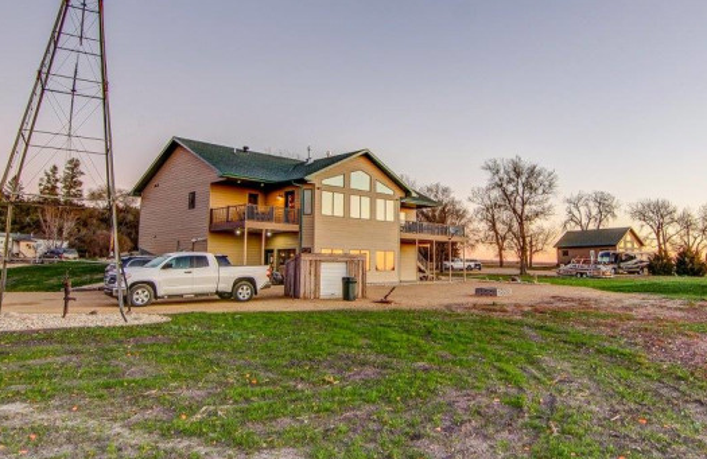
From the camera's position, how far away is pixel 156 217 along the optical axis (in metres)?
34.6

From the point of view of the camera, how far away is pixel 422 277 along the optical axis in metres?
38.9

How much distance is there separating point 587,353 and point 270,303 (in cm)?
1246

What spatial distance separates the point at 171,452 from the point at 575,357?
6.92 meters

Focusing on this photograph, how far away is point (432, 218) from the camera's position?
65462 mm

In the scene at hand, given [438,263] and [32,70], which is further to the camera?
[438,263]

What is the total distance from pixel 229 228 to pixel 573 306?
1800 cm

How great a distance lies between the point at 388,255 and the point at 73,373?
2588cm

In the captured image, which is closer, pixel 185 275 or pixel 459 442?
pixel 459 442

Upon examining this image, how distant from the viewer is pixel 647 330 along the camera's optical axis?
40.1ft

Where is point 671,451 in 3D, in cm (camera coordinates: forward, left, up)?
(467, -299, -209)

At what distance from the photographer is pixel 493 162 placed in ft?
196

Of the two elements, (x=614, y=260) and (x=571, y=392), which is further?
(x=614, y=260)

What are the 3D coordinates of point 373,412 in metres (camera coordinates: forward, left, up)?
(6.02, -0.26, -2.06)

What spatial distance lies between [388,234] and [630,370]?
83.8 feet

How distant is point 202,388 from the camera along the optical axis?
727cm

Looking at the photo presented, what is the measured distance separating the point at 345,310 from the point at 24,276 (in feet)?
83.6

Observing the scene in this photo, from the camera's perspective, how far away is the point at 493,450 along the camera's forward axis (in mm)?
4830

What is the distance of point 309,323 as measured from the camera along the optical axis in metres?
13.6

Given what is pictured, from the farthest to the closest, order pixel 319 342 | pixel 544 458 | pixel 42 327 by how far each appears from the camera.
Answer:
pixel 42 327, pixel 319 342, pixel 544 458

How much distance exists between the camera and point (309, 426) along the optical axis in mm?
5624

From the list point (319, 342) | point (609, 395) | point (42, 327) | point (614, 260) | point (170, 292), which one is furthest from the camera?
point (614, 260)

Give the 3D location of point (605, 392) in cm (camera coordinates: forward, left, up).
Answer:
(672, -338, -218)
